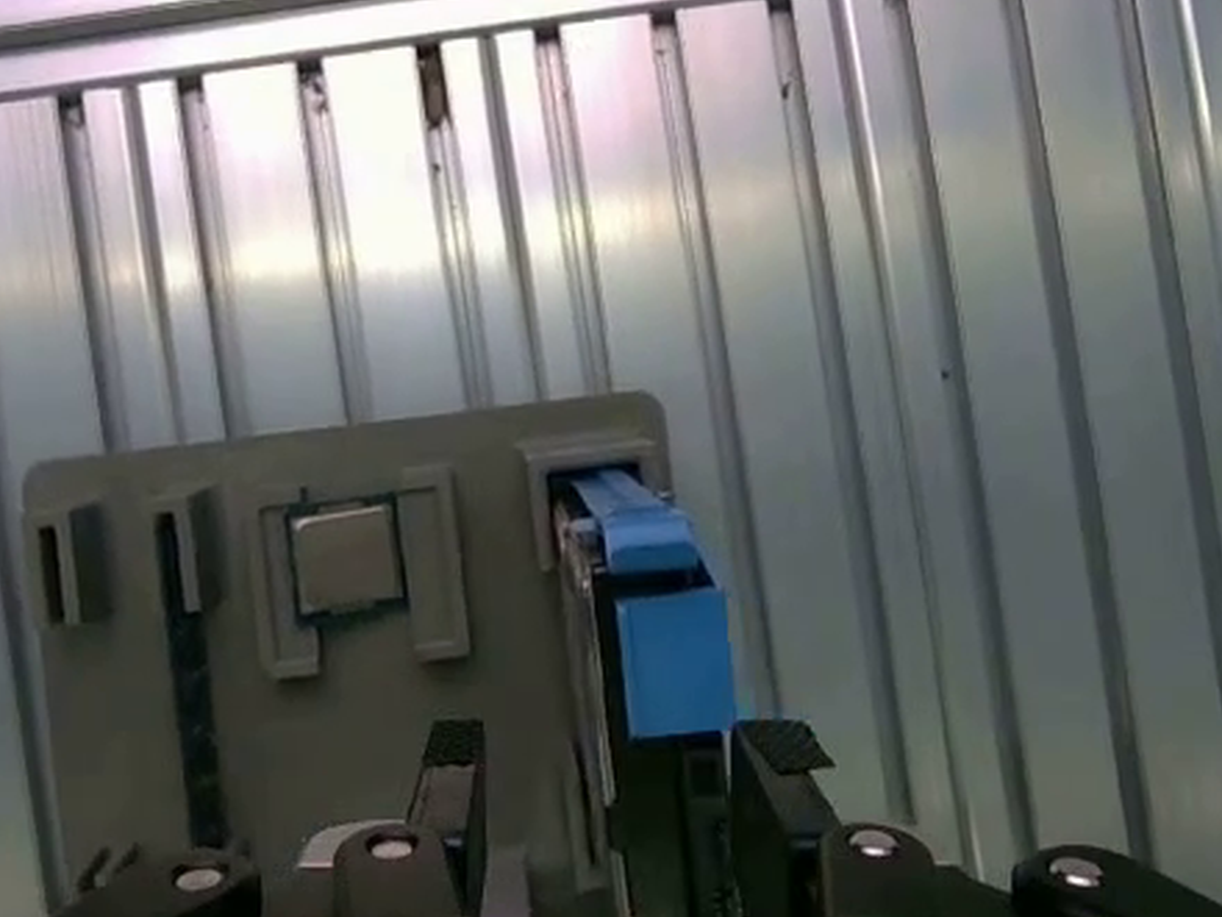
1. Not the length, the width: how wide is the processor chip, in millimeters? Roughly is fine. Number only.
31
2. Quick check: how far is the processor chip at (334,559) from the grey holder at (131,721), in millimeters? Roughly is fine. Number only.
85
